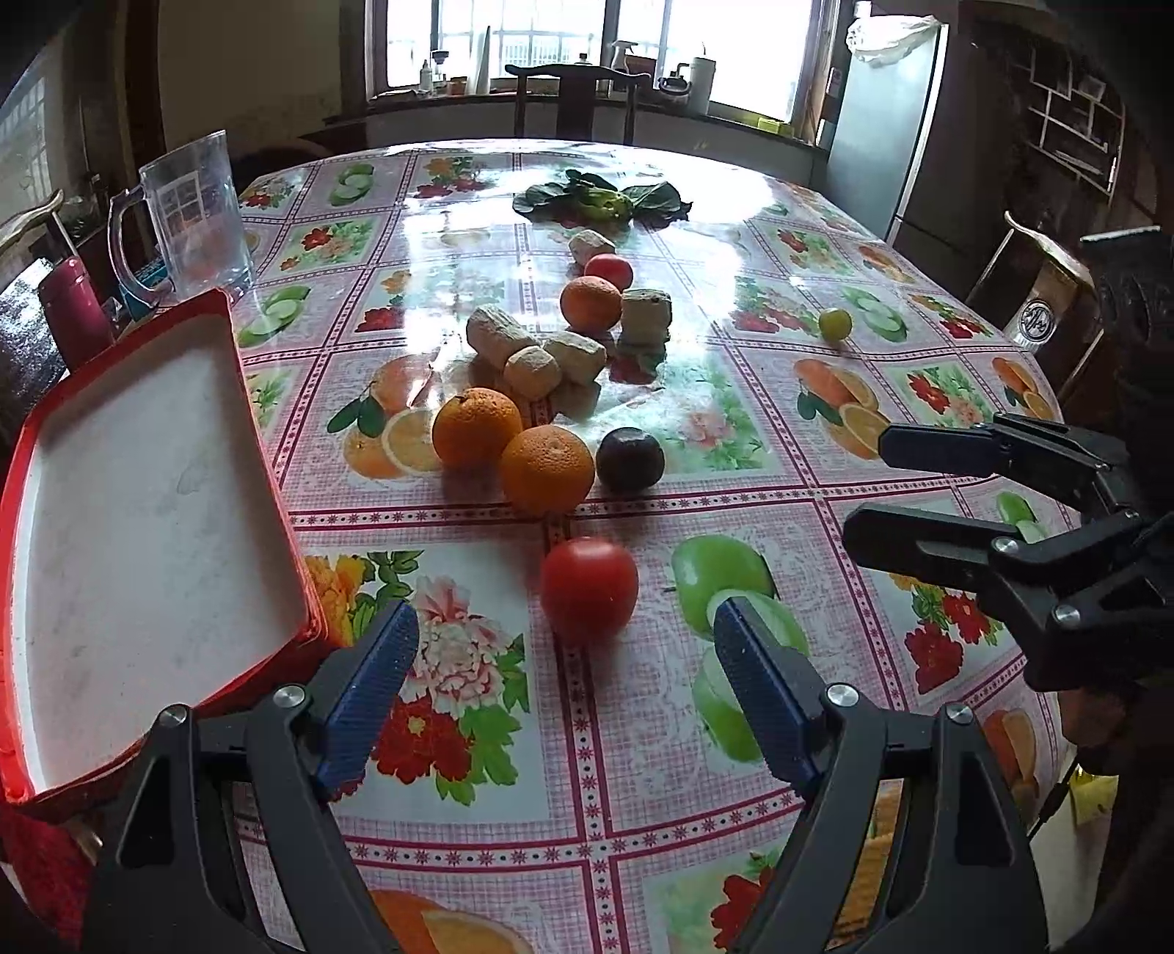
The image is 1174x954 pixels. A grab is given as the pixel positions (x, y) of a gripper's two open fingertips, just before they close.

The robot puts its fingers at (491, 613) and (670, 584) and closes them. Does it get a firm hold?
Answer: Yes

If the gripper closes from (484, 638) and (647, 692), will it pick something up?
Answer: No

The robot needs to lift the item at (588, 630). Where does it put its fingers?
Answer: [[506, 581], [661, 624]]

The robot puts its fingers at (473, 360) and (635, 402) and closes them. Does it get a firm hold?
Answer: No

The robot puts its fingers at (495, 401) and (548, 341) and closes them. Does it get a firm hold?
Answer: Yes

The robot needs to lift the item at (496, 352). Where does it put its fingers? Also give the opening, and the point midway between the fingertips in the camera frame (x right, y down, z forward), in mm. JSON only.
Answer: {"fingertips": [[455, 346], [610, 386]], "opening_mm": 86, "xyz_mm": [-18, -59, 223]}

